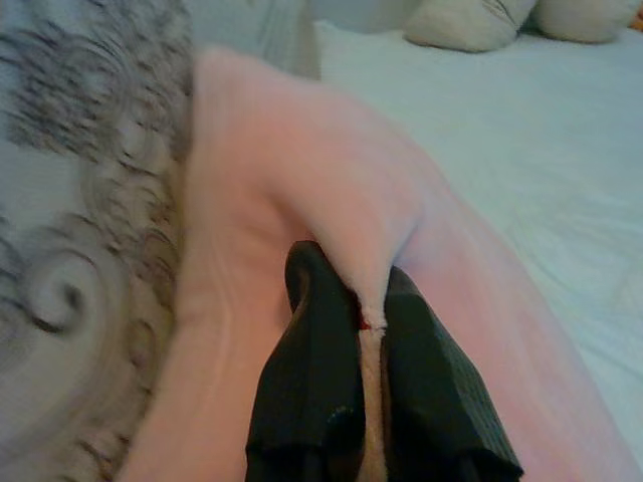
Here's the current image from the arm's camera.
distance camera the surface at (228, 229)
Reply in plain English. The z-distance from the camera to the surface at (228, 229) is 14.1 centimetres.
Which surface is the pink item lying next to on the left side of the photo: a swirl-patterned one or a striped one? The swirl-patterned one
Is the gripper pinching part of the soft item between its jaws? Yes
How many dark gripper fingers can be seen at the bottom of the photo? Two
